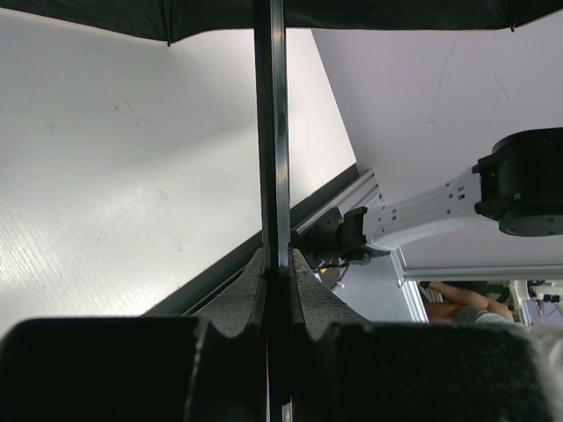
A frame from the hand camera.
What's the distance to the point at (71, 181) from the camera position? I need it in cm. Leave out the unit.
36.3

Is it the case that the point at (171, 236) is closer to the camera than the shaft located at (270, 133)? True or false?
False

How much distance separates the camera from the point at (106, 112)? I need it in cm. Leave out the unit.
39.9

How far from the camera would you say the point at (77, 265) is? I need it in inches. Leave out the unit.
14.1

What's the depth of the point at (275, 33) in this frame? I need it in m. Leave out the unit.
0.091

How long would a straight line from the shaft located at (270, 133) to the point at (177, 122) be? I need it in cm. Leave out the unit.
41.2

